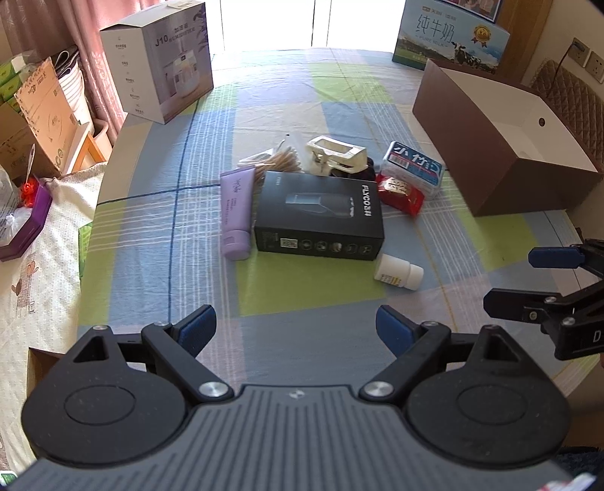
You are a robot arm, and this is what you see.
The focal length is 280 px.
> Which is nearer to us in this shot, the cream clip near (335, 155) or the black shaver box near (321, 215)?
black shaver box
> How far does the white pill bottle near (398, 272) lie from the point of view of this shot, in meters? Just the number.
0.27
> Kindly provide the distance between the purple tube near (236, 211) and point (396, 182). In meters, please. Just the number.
0.20
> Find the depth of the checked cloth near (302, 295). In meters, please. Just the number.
0.27
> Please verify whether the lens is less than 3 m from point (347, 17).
yes
